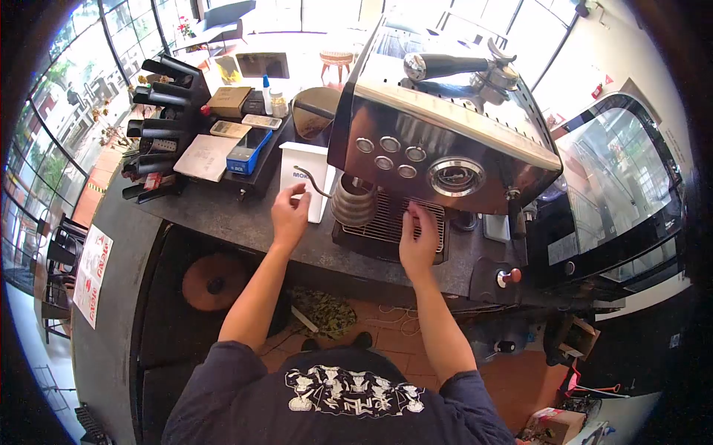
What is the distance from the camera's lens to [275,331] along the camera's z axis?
128.2cm

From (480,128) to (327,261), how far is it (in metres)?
0.519

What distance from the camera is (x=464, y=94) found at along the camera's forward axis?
21.8cm

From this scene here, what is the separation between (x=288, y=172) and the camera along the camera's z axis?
1.840 ft

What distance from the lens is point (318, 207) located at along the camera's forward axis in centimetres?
60.8

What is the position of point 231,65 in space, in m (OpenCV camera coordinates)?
(-0.437, -0.589, 0.592)

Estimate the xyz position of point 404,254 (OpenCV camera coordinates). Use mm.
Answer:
(97, 51, 405)

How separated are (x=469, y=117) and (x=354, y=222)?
370 mm

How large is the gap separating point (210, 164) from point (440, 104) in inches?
25.27

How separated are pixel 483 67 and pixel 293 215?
40.8cm

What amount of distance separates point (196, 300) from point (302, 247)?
59.5 centimetres

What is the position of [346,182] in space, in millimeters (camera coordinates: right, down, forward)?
(-9, -88, 450)

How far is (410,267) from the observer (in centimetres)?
40.0

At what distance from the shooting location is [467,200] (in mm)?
374

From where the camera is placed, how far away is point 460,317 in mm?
1033

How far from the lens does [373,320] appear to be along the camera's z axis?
1367 millimetres

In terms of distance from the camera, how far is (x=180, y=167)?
0.565m
